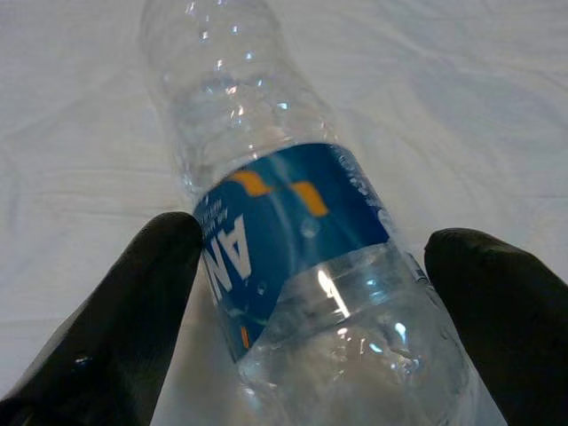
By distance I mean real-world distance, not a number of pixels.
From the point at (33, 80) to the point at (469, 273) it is 0.242 m.
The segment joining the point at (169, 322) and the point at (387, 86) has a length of 0.171 m.
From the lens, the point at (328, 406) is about 0.079 m away.
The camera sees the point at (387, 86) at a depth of 0.197 m.
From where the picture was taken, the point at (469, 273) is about 0.081 m away.
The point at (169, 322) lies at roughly 0.078 m from the camera.
